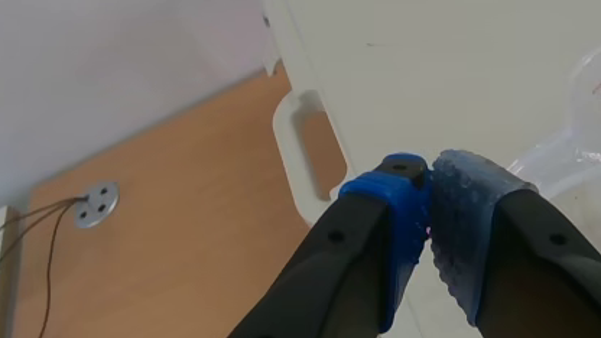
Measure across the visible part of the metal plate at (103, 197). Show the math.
Actual span ≈ 7.1 cm
Opposite edges: (77, 223), (116, 185)
Apparent span = sqrt((116 - 77)^2 + (223 - 185)^2) = 54 px
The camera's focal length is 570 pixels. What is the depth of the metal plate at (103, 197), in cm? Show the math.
Depth = focal length * actual span / apparent span = 570 * 7.1 / 54 = 74.9 cm
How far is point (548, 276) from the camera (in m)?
0.07
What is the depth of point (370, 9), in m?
0.49
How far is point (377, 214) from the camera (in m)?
0.08
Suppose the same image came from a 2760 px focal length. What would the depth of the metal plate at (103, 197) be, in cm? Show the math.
Depth = focal length * actual span / apparent span = 2760 * 7.1 / 54 = 362.9 cm
